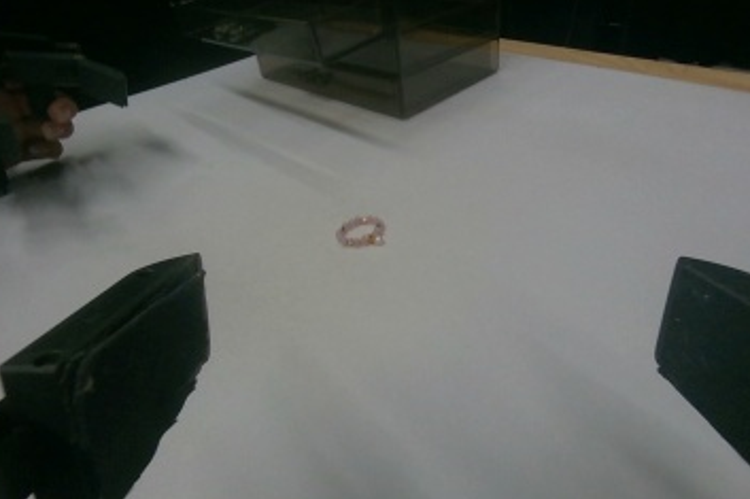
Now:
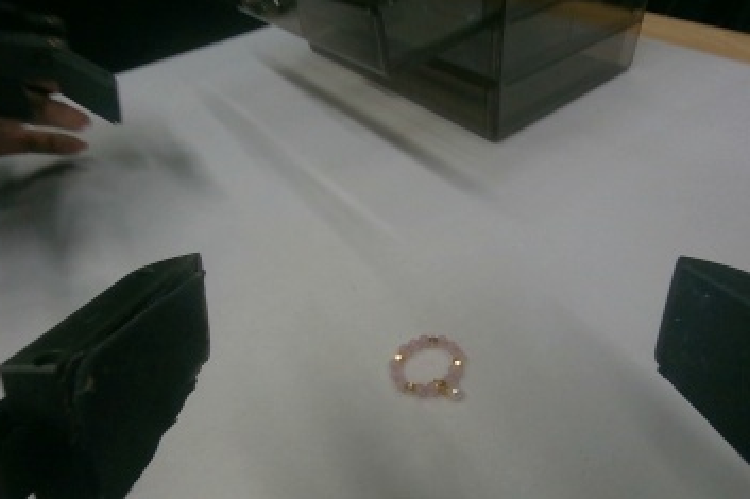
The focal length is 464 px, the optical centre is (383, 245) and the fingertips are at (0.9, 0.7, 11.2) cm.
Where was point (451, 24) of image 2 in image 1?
[362, 36]
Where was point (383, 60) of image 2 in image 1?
[319, 54]
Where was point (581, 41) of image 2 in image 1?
[455, 50]
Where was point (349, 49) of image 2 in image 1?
[294, 54]
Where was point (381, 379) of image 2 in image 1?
[333, 243]
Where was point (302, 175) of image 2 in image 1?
[266, 151]
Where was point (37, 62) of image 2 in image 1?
[64, 73]
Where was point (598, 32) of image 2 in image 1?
[467, 44]
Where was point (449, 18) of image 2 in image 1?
[360, 33]
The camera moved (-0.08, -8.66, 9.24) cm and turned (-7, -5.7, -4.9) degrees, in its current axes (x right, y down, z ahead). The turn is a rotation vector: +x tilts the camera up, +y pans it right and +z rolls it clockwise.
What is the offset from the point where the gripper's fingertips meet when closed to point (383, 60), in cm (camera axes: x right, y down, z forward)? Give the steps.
Same point in image 1: (319, 54)
Lens distortion: small
Without the rotation = (319, 54) rotated by (7, 5.7, 4.9) degrees = (383, -18)
Disparity in y = -18 − 60 = -78 px
Pixels from centre = -18 − 245 = -263 px
Depth = (focal length × move down − pixels from centre × move ahead) ÷ disparity = (464 × (-8.66) − (-263) × 9.24) ÷ (-78) = (-4018.24 − (-2430.12)) ÷ (-78) = -1588.12 ÷ (-78) = 20.4 cm
Right of the camera = (x − centre x) × depth ÷ focal length = (383 − 383) × 20.4 ÷ 464 = 0.0 cm
Down from the camera = (y − centre y) × depth ÷ focal length = (60 − 245) × 20.4 ÷ 464 = -8.1 cm
Offset = (right, down, depth) − fingertips = (0.0, -8.1, 20.4) − (0.9, 0.7, 11.2) = (-0.9, -8.8, 9.2) cm
Between the fingers? no
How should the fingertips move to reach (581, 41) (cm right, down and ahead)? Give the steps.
Same point in image 1: (455, 50)
Lens distortion: small
Without the rotation = (455, 50) rotated by (7, 5.7, 4.9) degrees = (530, -17)
Disparity in y = -17 − 41 = -58 px
Pixels from centre = -17 − 245 = -262 px
Depth = (focal length × move down − pixels from centre × move ahead) ÷ disparity = (464 × (-8.66) − (-262) × 9.24) ÷ (-58) = (-4018.24 − (-2420.88)) ÷ (-58) = -1597.36 ÷ (-58) = 27.5 cm
Right of the camera ≈ 11.9 cm
Down from the camera ≈ -12.3 cm
Offset = (right, down, depth) − fingertips = (11.9, -12.3, 27.5) − (0.9, 0.7, 11.2) = (11.0, -13.0, 16.3) cm
Between the fingers? no
